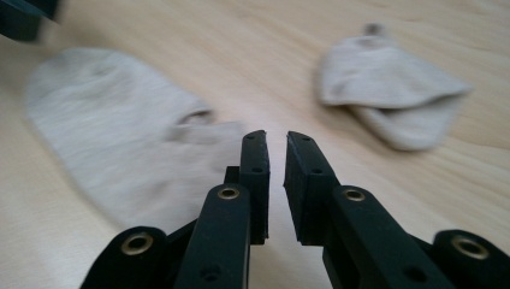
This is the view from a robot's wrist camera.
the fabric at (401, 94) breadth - 9 cm
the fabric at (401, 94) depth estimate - 16 cm
